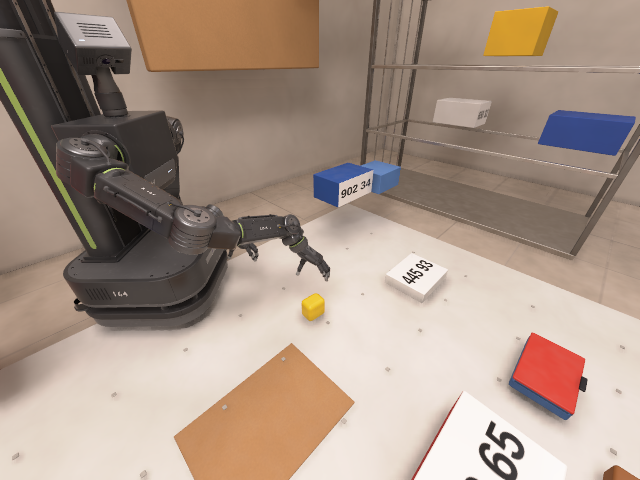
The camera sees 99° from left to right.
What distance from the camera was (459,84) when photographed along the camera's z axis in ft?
7.728

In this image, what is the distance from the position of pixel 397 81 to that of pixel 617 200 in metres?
2.012

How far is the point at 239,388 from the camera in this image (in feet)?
2.678

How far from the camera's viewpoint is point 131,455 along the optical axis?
0.681 m

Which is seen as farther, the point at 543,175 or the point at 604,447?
the point at 543,175

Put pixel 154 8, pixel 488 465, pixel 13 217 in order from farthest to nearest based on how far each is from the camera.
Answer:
1. pixel 13 217
2. pixel 154 8
3. pixel 488 465

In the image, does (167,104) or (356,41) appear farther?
(356,41)

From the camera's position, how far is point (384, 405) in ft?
2.559

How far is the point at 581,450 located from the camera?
2.263 feet

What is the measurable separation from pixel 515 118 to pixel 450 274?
5.686ft

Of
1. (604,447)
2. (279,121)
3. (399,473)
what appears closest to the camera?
(399,473)

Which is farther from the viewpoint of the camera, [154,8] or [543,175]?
[543,175]

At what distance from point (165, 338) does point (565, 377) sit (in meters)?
1.253

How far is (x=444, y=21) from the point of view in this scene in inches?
88.93

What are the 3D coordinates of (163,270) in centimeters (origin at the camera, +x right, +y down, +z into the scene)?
(-50.8, 9.9, 89.2)

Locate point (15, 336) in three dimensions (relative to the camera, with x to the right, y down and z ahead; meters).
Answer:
(-1.107, 0.351, 1.000)

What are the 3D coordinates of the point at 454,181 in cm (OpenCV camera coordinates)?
(111.7, -48.6, 228.2)

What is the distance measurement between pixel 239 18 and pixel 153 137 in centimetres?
88.3

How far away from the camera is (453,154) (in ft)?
8.562

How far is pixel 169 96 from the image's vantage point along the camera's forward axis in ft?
4.877

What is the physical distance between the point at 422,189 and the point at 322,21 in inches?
55.40

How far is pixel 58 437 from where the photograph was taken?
2.343 ft

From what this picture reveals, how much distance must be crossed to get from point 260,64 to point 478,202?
1608 mm
